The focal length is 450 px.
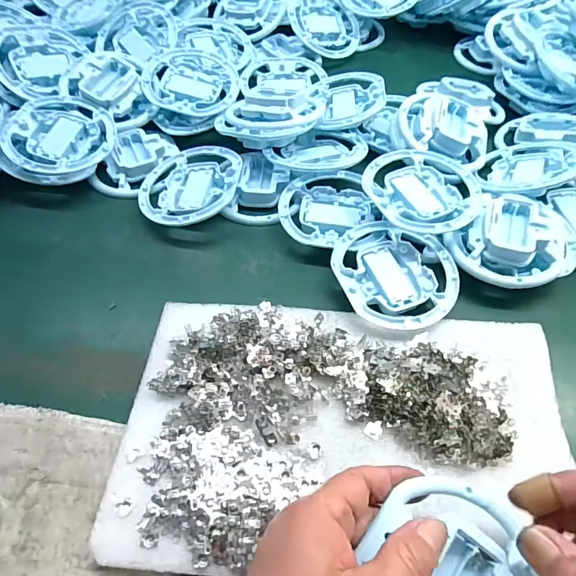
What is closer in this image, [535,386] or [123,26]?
[535,386]

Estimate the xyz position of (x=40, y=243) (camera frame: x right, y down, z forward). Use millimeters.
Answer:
(-229, -41, 411)

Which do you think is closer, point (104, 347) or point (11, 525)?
point (11, 525)

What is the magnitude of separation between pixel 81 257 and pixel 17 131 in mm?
163

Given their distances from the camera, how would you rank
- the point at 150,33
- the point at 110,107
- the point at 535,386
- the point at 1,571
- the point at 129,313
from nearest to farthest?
the point at 1,571, the point at 535,386, the point at 129,313, the point at 110,107, the point at 150,33

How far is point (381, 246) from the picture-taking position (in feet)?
1.301

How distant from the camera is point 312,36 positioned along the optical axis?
1.966 feet

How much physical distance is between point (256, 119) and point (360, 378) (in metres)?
0.290

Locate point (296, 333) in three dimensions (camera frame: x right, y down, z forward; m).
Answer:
(0.007, 0.035, 0.343)

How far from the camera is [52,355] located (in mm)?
347

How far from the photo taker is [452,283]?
1.225 feet

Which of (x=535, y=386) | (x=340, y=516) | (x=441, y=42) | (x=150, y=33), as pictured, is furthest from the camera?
(x=441, y=42)

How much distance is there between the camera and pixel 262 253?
41.2 centimetres

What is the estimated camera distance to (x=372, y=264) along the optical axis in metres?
0.387

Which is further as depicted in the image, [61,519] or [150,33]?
[150,33]

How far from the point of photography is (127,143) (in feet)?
1.594

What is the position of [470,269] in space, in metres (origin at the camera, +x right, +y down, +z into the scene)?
(0.157, -0.016, 0.383)

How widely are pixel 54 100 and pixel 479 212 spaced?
45.1cm

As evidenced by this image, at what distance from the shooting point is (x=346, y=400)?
1.048 feet

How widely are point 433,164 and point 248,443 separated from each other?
312mm

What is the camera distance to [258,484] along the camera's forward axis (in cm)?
28.2

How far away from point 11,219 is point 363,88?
1.311 ft

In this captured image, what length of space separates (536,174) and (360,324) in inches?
9.67
